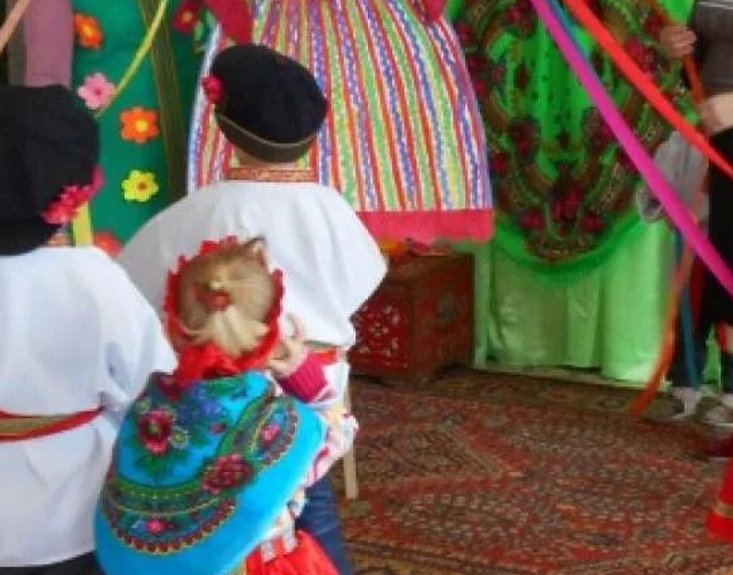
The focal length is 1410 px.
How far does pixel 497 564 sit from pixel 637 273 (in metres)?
1.70

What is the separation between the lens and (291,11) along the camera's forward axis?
365 cm

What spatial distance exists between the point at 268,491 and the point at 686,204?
2.90 m

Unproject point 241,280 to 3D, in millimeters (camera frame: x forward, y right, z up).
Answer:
(1801, -161, 9)

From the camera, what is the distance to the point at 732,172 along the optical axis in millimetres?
2915

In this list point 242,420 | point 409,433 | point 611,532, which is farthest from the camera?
point 409,433

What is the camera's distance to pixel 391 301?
15.2ft

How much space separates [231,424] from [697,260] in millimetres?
2762

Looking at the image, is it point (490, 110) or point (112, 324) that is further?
point (490, 110)

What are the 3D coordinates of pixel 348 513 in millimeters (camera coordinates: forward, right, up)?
(3650, -48, -581)

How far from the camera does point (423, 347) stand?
4712mm

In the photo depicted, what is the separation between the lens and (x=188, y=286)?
1.81 metres

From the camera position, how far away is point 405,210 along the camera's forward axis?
147 inches

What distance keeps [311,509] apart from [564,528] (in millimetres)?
1049

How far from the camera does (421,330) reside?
468 centimetres

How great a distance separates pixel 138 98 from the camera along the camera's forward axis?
145 inches

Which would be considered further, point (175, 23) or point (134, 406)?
point (175, 23)

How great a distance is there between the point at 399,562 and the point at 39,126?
1.77 m

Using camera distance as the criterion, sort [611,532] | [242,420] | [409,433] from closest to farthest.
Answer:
1. [242,420]
2. [611,532]
3. [409,433]

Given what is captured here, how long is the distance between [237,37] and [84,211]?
164 cm

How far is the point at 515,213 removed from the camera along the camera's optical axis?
16.2 feet

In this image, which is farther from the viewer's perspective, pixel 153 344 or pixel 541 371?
pixel 541 371

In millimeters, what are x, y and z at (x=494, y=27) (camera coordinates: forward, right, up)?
(4867, 441, 900)
